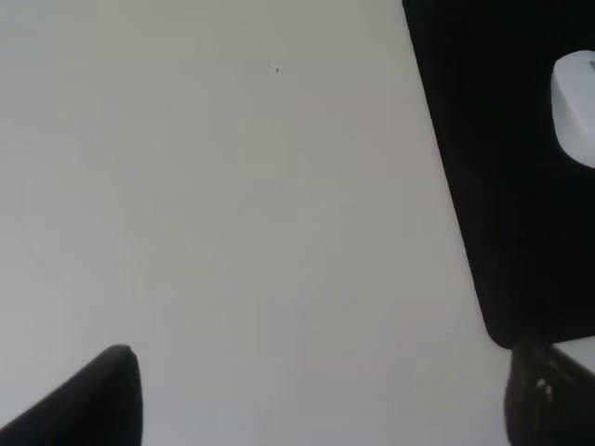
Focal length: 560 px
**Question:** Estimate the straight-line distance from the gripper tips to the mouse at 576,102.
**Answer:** 36.7 centimeters.

